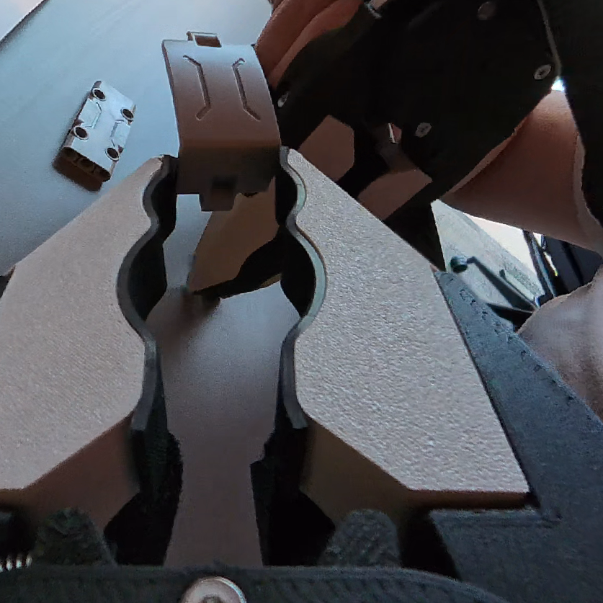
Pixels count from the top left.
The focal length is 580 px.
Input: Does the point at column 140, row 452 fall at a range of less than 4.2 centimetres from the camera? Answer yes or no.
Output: No.
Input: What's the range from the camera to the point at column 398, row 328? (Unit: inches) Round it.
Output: It's 3 inches away.
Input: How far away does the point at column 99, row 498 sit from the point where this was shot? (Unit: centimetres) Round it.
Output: I'd say 7 centimetres.
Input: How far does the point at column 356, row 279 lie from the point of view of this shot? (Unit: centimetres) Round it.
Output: Roughly 10 centimetres.
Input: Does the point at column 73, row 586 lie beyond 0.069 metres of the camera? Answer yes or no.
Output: No.
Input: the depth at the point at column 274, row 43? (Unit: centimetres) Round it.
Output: I'd estimate 20 centimetres.
